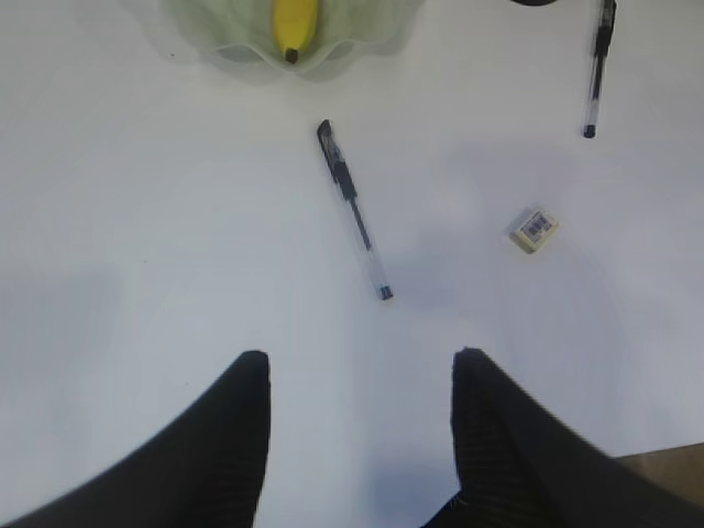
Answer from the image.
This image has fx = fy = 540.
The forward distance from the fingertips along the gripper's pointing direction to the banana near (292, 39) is 13 inches.
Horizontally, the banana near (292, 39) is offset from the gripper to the left.
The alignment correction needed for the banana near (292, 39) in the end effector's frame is 2 inches left and 3 inches up.
